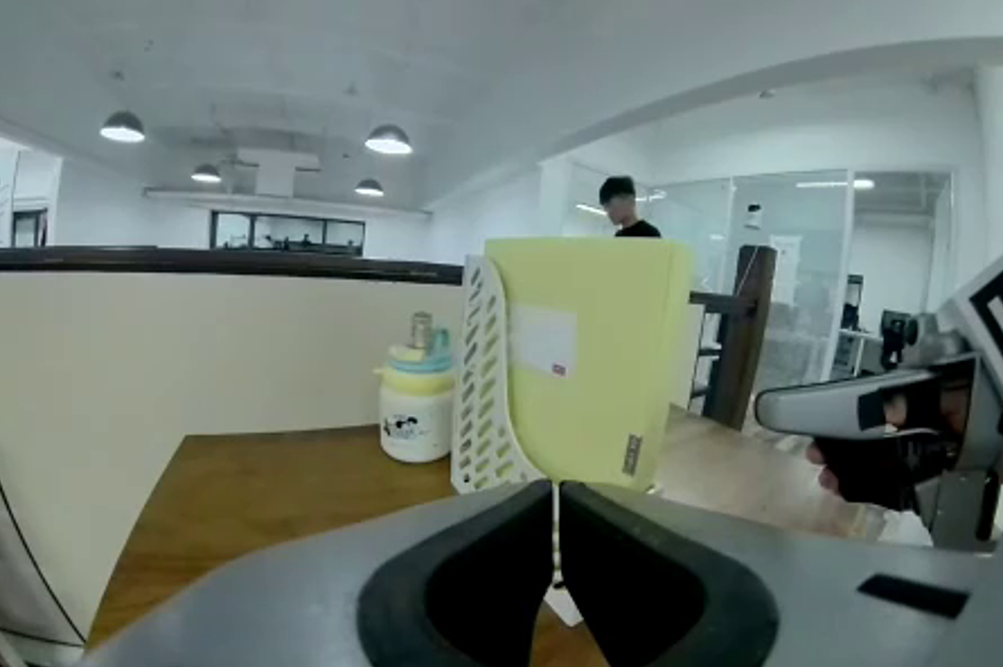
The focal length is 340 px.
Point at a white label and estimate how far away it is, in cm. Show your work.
Pixel: (544, 334)
Edge pixels: (543, 309), (543, 370)
Span in the image = 370 - 309 = 61 px
Physical span: about 5.3 cm
Distance = focal length * physical span / span in the image = 340 * 5.3 / 61 = 29.5 cm
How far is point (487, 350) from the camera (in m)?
0.340
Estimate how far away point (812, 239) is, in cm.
278.0
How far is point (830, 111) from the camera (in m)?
2.412
